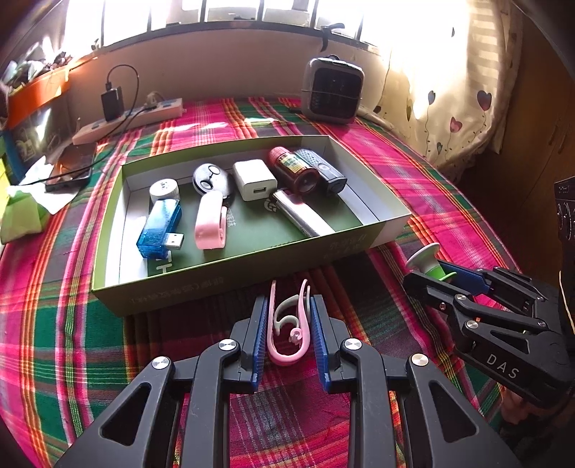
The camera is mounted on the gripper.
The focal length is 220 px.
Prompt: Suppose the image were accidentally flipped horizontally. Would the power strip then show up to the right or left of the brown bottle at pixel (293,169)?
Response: Right

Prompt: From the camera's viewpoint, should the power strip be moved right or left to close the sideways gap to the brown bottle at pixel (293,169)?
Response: Right

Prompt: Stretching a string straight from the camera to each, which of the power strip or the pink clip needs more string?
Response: The power strip

